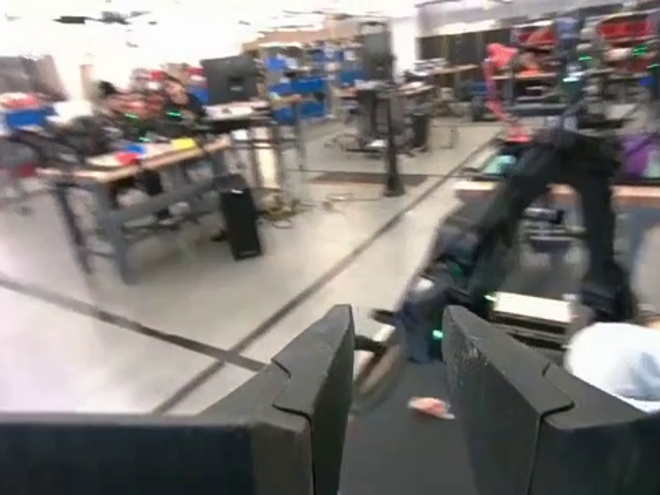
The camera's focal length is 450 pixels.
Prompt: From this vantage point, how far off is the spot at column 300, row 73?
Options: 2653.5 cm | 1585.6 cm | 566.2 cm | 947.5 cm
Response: 566.2 cm

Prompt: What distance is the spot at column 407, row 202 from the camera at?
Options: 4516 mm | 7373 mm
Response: 4516 mm

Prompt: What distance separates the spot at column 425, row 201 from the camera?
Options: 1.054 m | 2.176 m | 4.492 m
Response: 4.492 m

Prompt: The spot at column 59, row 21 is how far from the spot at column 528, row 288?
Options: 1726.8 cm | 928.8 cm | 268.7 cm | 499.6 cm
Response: 499.6 cm

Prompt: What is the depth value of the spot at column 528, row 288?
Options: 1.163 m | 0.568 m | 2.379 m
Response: 2.379 m

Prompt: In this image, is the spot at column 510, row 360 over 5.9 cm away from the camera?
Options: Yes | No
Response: Yes

